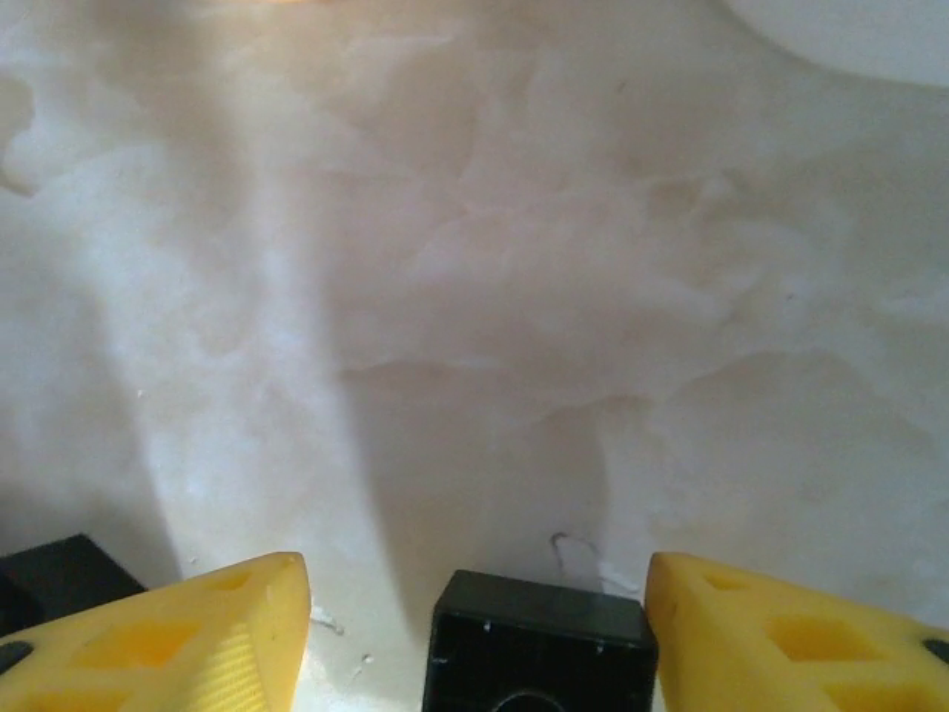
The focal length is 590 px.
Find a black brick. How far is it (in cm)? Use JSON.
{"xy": [541, 645], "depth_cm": 8.2}
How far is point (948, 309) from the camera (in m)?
0.098
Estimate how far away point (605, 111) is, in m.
0.108
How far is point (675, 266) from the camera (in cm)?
10.5
